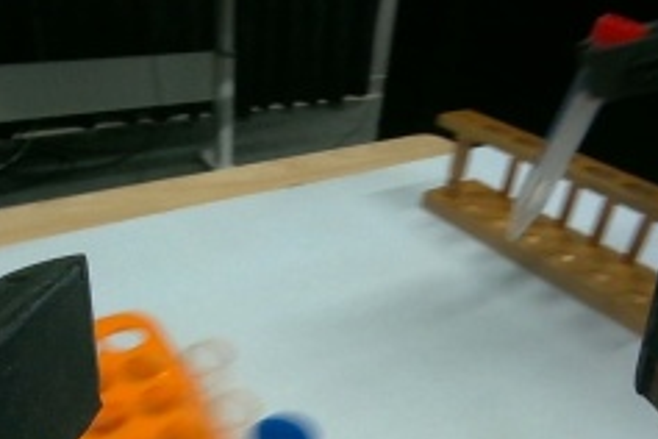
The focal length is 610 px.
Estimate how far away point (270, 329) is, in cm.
37.3
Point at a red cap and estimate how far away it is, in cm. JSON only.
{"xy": [614, 31], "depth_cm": 26.8}
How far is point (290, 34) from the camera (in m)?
2.43
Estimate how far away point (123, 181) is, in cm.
189.4
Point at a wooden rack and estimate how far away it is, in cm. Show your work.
Pixel: (598, 270)
Opposite edges: (560, 285), (609, 167)
Apparent span = √((609 - 560)² + (285 - 167)²) = 128 px
True span ≈ 8.9 cm
Depth = focal length · true span / apparent span = 610 · 8.9 / 128 = 42.4 cm
